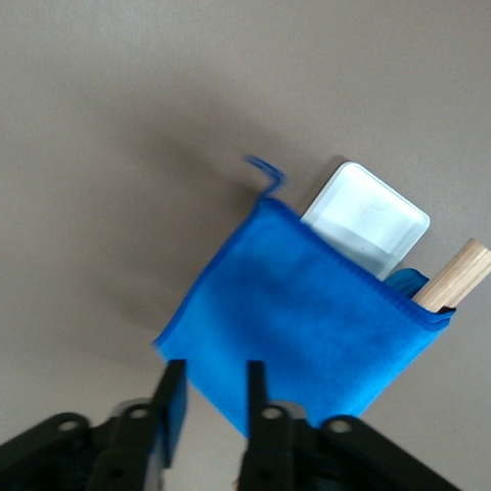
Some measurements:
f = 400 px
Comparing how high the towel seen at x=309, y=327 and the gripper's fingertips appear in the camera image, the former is higher.
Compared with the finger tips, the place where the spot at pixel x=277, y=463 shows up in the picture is lower.
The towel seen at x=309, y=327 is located 11.1cm from the end effector's fingertips.
